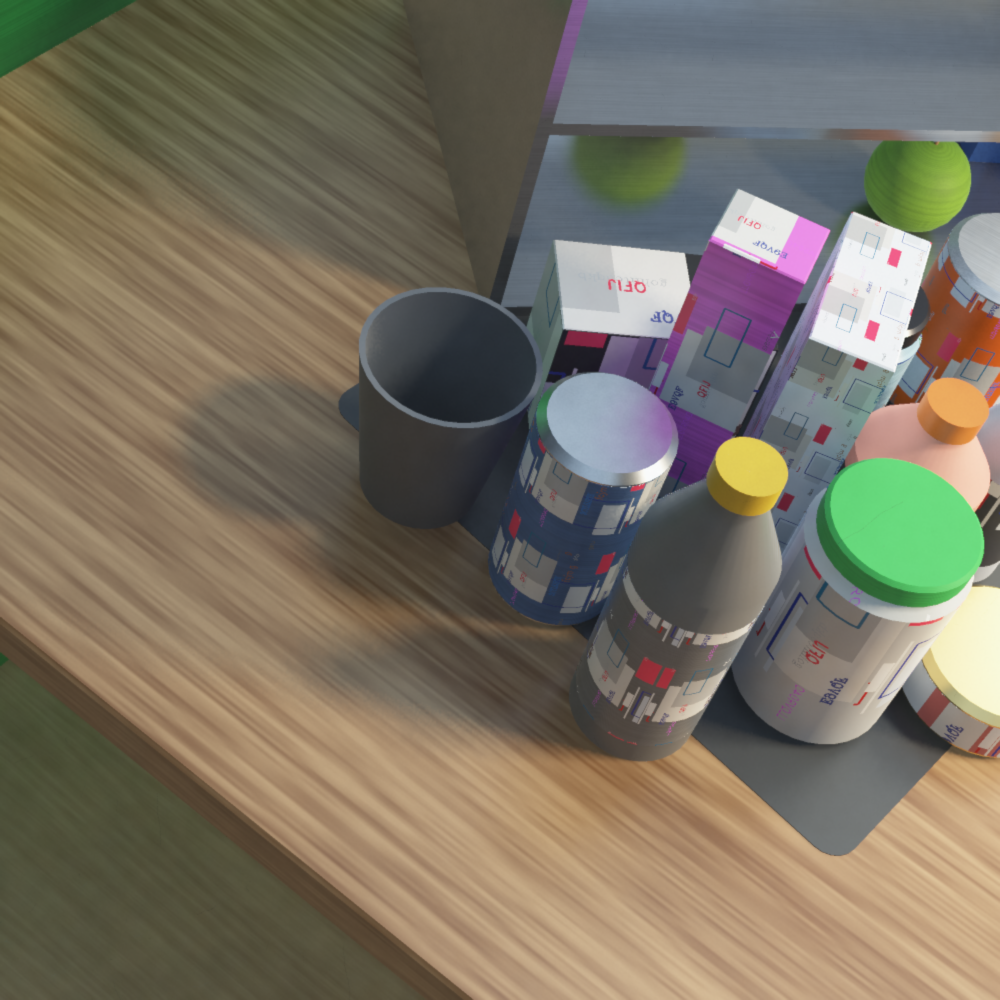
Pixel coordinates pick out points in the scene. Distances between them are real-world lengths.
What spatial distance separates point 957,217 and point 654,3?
0.272m

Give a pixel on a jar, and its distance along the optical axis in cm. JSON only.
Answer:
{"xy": [858, 599], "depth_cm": 75.5}

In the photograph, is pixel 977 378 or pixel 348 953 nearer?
pixel 977 378

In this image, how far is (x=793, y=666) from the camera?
2.640 ft

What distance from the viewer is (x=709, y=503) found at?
0.705m

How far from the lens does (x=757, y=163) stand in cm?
109.2

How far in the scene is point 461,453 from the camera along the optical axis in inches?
32.11

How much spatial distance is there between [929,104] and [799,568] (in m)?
0.309

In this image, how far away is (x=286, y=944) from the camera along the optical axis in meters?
1.452

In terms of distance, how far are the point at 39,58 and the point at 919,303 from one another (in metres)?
0.532

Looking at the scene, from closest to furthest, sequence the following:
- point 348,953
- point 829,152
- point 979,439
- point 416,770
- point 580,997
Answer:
point 580,997 → point 416,770 → point 979,439 → point 829,152 → point 348,953

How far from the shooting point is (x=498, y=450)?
2.737 feet

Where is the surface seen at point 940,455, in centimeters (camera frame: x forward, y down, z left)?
(81.2, -2.1, -20.5)

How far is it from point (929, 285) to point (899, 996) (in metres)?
0.382

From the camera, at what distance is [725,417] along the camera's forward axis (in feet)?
2.701

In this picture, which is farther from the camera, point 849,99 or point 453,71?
point 453,71

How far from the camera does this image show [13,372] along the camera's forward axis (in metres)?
0.887

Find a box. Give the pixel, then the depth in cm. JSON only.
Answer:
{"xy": [838, 360], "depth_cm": 75.6}

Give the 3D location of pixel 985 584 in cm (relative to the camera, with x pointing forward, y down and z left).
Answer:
(93.0, 4.5, -25.9)
